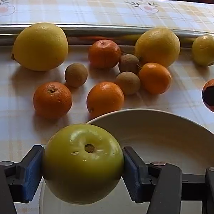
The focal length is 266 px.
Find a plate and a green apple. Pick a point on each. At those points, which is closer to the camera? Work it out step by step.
Plate: pixel (175, 133), depth ~ 25.7 cm
Green apple: pixel (82, 162), depth ~ 12.1 cm
Comparison: 12.1 < 25.7
Closer to the camera: green apple
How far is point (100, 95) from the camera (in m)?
0.261
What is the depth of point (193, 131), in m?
0.252
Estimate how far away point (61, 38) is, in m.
0.289
